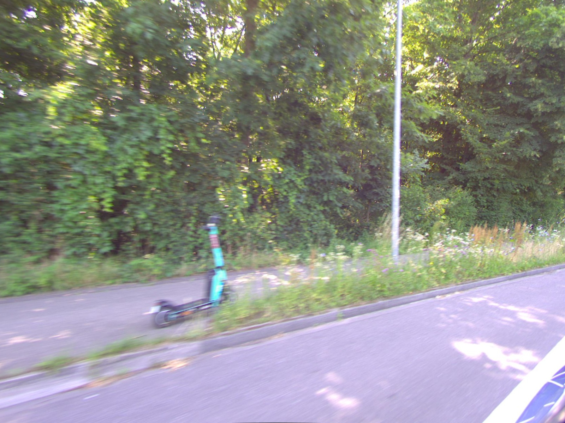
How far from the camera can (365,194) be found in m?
12.7

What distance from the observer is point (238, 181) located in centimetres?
877

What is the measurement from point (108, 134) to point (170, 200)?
189 centimetres

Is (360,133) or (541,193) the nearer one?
(360,133)

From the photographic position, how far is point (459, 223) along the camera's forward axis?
14404 millimetres

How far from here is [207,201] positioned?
852 centimetres

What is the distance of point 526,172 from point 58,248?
1905 centimetres

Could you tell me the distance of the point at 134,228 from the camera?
25.7ft

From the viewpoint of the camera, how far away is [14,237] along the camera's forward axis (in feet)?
20.6

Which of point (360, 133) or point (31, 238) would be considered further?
point (360, 133)

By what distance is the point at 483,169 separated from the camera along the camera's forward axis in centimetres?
1619

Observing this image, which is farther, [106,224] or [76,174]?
[106,224]

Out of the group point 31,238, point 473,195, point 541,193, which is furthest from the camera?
point 541,193

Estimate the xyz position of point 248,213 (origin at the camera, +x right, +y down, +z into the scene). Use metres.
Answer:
(-0.92, 0.06, 9.43)

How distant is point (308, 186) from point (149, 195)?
4432 millimetres

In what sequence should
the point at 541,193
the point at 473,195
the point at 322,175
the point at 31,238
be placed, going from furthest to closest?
1. the point at 541,193
2. the point at 473,195
3. the point at 322,175
4. the point at 31,238

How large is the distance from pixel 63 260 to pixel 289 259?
16.3 feet

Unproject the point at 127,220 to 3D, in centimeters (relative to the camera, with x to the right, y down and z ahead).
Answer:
(-328, 19, 736)

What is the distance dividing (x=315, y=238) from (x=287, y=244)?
942 mm

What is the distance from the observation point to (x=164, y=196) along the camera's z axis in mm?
7835

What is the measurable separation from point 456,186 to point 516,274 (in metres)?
9.07

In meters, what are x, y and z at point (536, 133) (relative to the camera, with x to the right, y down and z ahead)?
(11.55, -3.40, 16.08)

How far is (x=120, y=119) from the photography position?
6629 millimetres
